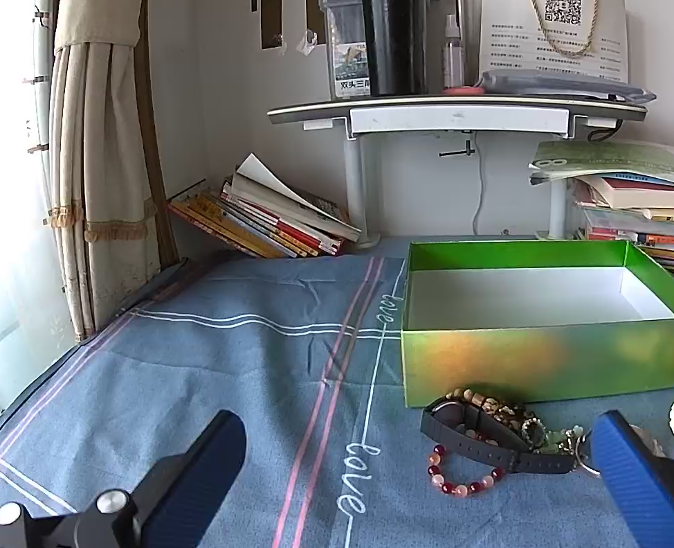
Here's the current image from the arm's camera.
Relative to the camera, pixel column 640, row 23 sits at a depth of 534 mm.
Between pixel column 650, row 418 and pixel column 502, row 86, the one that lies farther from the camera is pixel column 502, row 86.
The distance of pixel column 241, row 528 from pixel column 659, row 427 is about 320 mm.
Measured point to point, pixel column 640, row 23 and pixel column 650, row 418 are 714 mm apart.
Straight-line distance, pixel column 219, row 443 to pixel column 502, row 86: 510 mm.
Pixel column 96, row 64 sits 442 mm from the camera.
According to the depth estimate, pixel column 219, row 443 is 95 mm from the camera.
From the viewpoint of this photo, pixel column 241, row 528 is 238 mm away.
